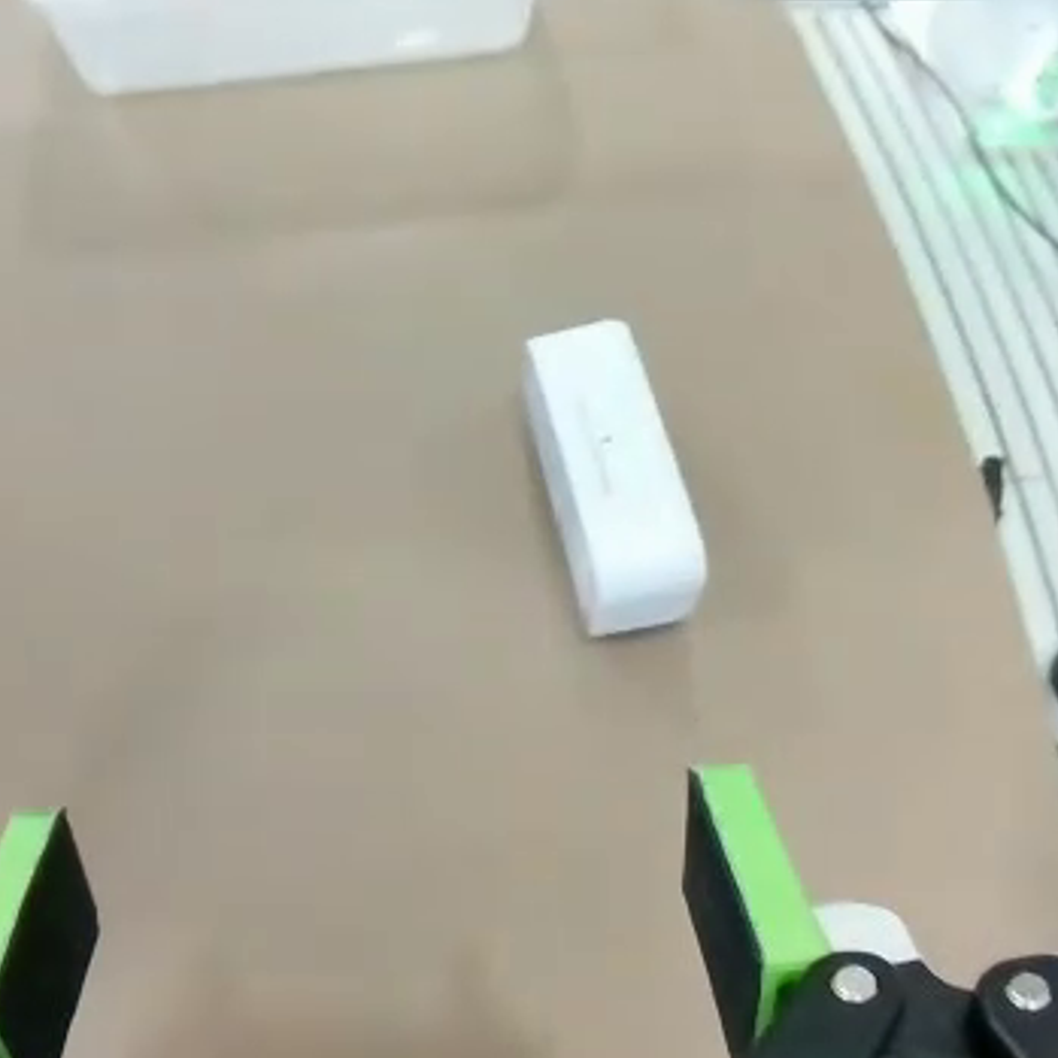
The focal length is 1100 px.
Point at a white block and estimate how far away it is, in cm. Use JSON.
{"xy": [638, 559], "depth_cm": 44.3}
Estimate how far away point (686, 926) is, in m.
0.441
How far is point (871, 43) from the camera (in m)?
0.850
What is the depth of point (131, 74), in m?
0.653
